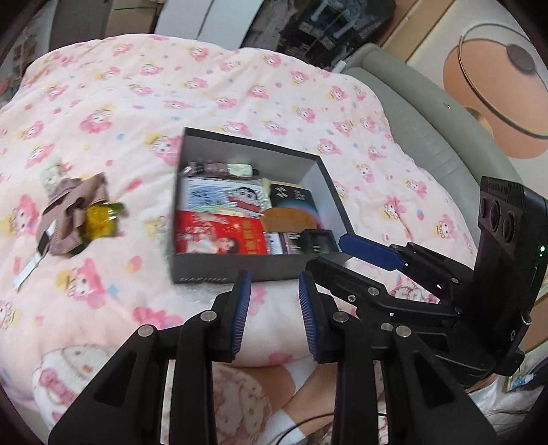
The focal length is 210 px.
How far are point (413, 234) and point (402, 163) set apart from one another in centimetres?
32.7

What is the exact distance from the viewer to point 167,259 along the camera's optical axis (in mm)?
282

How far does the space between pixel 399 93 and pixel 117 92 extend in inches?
50.28

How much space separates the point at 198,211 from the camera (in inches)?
12.68

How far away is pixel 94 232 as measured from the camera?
23.9 cm

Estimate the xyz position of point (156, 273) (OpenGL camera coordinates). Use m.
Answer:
(-0.167, -0.072, -0.263)

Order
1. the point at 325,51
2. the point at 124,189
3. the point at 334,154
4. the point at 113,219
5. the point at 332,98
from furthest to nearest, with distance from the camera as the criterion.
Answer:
the point at 325,51, the point at 332,98, the point at 334,154, the point at 124,189, the point at 113,219

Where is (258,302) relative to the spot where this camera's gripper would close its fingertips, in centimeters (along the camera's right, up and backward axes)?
(-2.1, -8.8, -17.9)

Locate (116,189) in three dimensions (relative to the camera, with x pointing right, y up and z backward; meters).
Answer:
(-0.279, 0.061, -0.296)

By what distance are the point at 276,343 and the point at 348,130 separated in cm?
76.7

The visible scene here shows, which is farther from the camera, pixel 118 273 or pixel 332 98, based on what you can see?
pixel 332 98

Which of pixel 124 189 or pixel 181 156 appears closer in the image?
pixel 124 189

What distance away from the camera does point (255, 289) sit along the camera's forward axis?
0.331 m

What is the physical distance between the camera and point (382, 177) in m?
0.611

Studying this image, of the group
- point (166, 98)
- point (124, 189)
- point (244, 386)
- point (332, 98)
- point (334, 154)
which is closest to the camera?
point (244, 386)

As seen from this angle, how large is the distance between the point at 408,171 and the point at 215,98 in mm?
703

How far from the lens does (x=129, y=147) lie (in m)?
0.341

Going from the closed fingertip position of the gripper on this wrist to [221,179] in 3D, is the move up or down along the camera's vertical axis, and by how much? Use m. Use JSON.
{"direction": "up", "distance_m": 0.117}

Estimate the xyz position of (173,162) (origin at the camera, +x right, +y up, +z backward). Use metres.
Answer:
(-0.202, 0.125, -0.384)

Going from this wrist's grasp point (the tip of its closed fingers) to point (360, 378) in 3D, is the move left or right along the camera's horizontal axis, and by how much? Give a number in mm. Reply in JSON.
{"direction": "right", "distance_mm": 28}

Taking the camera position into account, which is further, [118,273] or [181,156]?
[181,156]

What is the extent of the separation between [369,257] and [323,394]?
0.759 ft

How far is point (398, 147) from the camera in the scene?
773 millimetres

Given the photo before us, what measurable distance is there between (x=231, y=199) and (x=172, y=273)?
163 millimetres

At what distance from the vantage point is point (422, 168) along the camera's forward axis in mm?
654

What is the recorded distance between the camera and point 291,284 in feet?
1.179

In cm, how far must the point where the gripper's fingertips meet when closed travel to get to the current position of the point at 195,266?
14.4
